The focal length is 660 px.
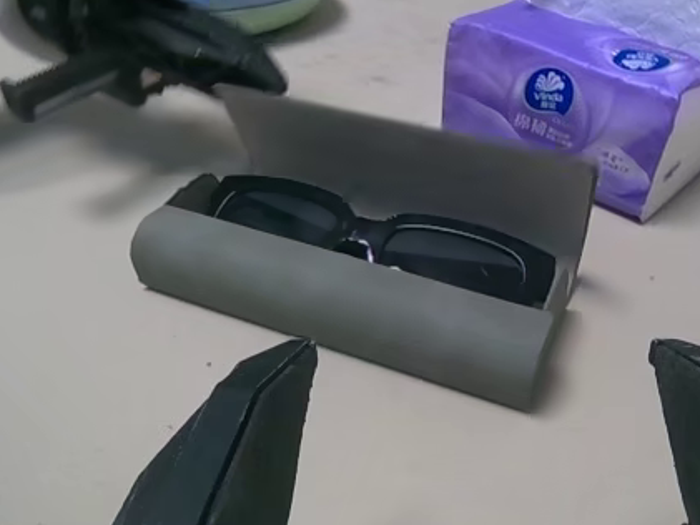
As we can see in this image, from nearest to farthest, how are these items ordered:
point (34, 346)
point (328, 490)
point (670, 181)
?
point (328, 490)
point (34, 346)
point (670, 181)

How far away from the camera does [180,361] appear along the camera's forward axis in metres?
0.226

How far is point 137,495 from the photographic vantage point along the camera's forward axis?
8.2 cm

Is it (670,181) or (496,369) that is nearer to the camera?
(496,369)

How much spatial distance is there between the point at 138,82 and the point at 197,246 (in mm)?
109

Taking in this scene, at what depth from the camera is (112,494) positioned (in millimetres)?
185

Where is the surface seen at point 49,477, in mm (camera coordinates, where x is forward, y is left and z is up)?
(190, 85, -61)

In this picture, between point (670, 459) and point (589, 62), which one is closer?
point (670, 459)

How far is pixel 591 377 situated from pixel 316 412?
93 millimetres

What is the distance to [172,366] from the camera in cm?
22.4

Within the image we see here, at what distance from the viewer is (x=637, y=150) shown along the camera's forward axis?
273mm

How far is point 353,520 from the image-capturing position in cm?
17.5

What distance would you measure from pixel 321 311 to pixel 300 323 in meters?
0.011

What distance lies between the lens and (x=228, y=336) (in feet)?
0.772

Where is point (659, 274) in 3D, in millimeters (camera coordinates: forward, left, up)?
(259, -127, -5)

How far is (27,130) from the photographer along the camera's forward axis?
368 millimetres

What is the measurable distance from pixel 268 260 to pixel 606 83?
0.527 ft
